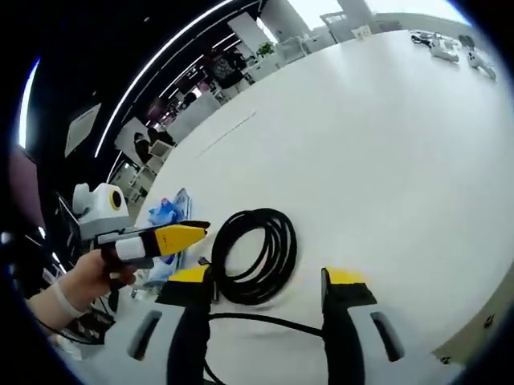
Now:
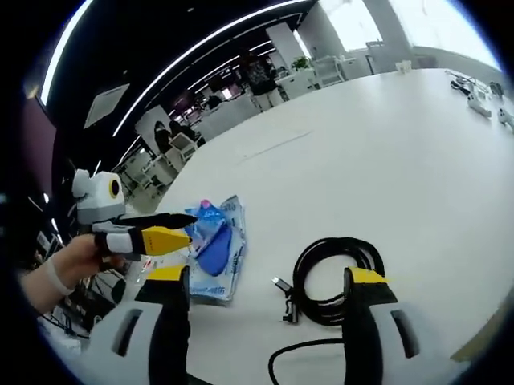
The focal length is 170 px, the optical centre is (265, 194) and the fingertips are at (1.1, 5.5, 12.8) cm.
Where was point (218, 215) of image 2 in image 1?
[171, 209]
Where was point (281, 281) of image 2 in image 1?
[202, 258]
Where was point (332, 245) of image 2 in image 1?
[247, 219]
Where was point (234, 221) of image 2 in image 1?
[183, 212]
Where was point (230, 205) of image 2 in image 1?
[181, 198]
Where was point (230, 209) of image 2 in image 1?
[180, 202]
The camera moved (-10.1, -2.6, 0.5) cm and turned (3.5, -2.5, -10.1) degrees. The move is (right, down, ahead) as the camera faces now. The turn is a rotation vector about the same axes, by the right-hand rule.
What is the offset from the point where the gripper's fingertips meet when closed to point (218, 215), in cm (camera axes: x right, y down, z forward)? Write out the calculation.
Match in image 1: (171, 209)
Lens distortion: too large to triangulate
Depth by eye ≈ 33.1 cm
Right of the camera ≈ -9.5 cm
Down from the camera ≈ 4.1 cm
From the fingertips = (right, down, depth) - fingertips = (-9.5, 4.1, 33.1) - (1.1, 5.5, 12.8) = (-10.6, -1.4, 20.3) cm
Between the fingers? no
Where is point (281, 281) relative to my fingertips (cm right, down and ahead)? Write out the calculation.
Match in image 1: (202, 258)
Lens distortion: too large to triangulate
Depth by eye ≈ 18.0 cm
Right of the camera ≈ 1.9 cm
Down from the camera ≈ 10.2 cm
From the fingertips = (right, down, depth) - fingertips = (1.9, 10.2, 18.0) - (1.1, 5.5, 12.8) = (0.8, 4.7, 5.2) cm
Between the fingers? no
